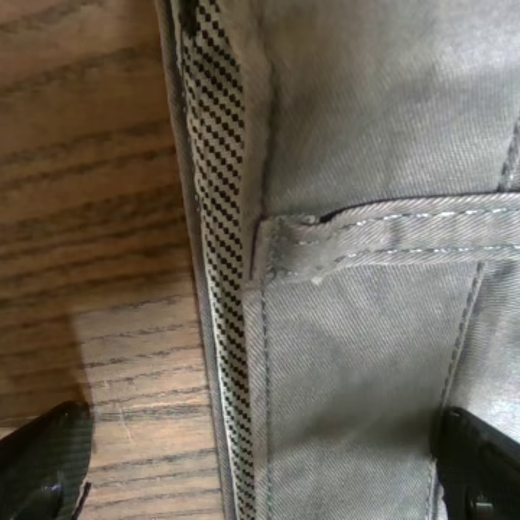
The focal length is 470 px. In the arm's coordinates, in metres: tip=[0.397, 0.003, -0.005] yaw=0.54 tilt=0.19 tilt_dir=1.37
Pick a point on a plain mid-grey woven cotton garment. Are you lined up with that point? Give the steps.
Plain mid-grey woven cotton garment: pixel (454, 153)
Spot straight below the gripper: (260, 414)
Error right in the picture ≈ 0.032 m
Error up in the picture ≈ 0.055 m
Picture right, in the arm's axes = (cos(yaw), sin(yaw)) = (cos(0.54), sin(0.54)) = (0.858, 0.514)
Picture up, in the arm's axes = (-sin(yaw), cos(yaw)) = (-0.514, 0.858)
Move = error right × picture right + error up × picture up = 0.032 × (0.858, 0.514) + 0.055 × (-0.514, 0.858) = (-0.001, 0.064) m
Target = tip + move = (0.397, 0.003) + (-0.001, 0.064) = (0.396, 0.067) m
Length of the move = √((-0.001)² + 0.064²) = 0.064 m
Lined up (within 0.02 m)? 0.064 ≥ 0.02, so no
